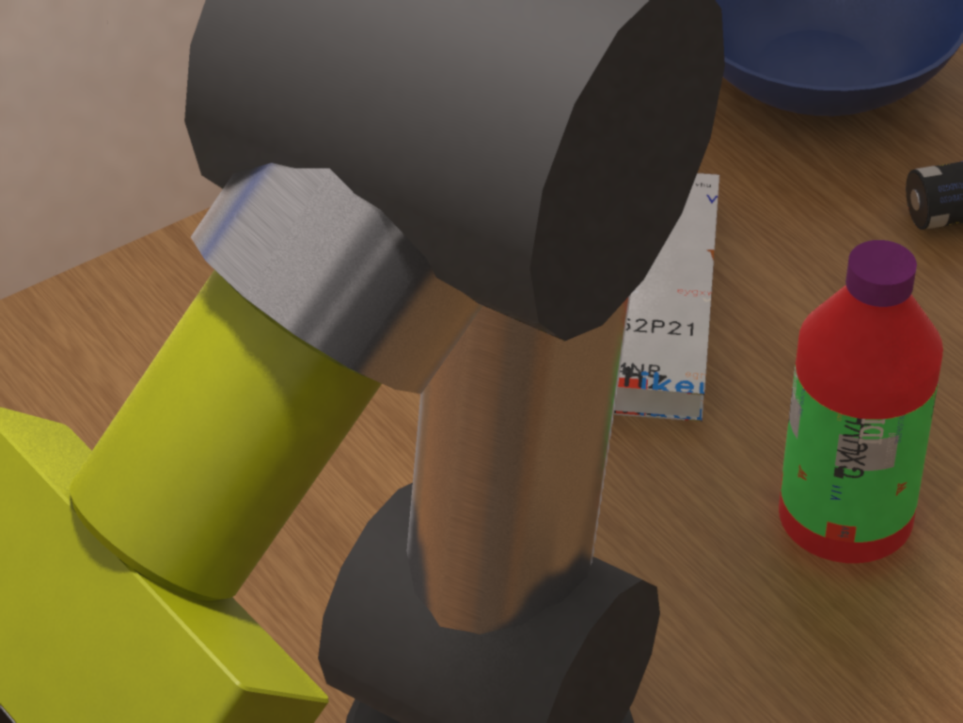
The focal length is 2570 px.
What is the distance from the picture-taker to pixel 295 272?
644 millimetres

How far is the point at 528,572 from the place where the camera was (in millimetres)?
988

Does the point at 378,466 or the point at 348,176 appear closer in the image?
the point at 348,176

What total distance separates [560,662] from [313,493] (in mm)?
288

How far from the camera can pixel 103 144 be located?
62.85 inches

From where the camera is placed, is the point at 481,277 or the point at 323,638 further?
the point at 323,638

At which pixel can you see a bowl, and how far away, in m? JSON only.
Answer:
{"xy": [837, 50], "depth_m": 1.506}

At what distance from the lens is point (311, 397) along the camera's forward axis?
662 millimetres

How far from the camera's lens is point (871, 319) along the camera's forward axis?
3.727 ft

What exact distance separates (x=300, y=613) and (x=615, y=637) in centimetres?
22.0

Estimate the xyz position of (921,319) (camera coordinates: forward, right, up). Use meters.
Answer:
(1.149, 0.197, 0.019)

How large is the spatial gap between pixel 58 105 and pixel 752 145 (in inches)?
16.71

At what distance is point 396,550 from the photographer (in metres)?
1.029

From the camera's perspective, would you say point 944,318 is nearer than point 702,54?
No

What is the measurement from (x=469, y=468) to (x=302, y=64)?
1.144 ft

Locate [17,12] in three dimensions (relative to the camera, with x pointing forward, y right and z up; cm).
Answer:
(149.6, -27.0, 20.3)

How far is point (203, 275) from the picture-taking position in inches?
53.87

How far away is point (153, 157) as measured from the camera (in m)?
1.629
